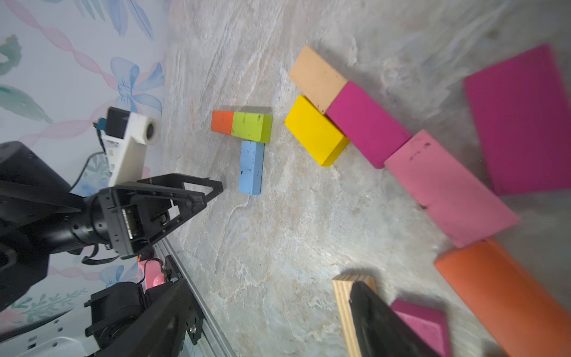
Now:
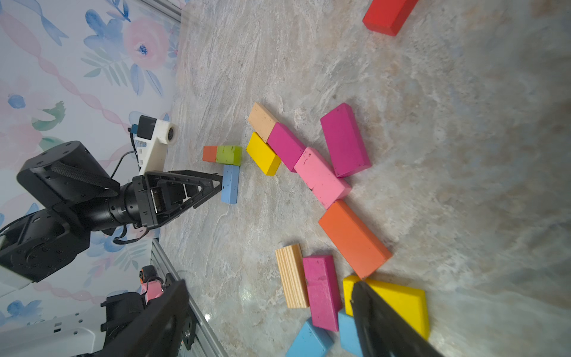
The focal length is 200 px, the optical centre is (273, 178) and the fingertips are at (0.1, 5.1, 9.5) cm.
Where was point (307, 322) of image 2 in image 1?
out of view
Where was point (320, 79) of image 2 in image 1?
[455, 0]
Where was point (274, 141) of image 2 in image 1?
[342, 113]
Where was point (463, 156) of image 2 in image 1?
out of view
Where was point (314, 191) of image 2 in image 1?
[431, 210]
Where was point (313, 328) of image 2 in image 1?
out of view
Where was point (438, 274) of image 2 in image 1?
out of view
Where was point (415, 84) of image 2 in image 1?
out of view
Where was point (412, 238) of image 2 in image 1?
out of view
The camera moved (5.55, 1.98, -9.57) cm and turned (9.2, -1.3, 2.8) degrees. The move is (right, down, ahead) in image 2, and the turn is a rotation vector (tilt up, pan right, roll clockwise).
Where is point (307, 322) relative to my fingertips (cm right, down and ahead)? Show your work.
Same point in image 1: out of view, so can't triangulate
Depth ≈ 20.6 cm
Right of the camera ≈ 3.6 cm
Down from the camera ≈ 13.9 cm
Offset = (right, down, depth) - fingertips = (3.6, 13.9, 20.6) - (0.1, 5.1, 9.5) = (3.5, 8.8, 11.1) cm
Is that point where the fingertips would close? no
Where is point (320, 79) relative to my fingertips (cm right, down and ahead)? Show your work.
Same point in image 1: (455, 0)
Lens distortion: small
Without the rotation = (455, 0) rotated by (-9.2, 1.3, -2.8) degrees = (434, 41)
Shift in x = 434 - 320 = 114 px
Pixels from centre = 434 - 273 = 161 px
Depth = (focal length × move right - pixels from centre × move ahead) / shift = (200 × 5.55 - 161 × (-9.57)) / 114 = (1110 - (-1540.77)) / 114 = 2650.77 / 114 = 23.3 cm
Right of the camera ≈ 5.5 cm
Down from the camera ≈ -10.7 cm
Offset = (right, down, depth) - fingertips = (5.5, -10.7, 23.3) - (0.1, 5.1, 9.5) = (5.4, -15.8, 13.8) cm
Is that point where the fingertips would close? no
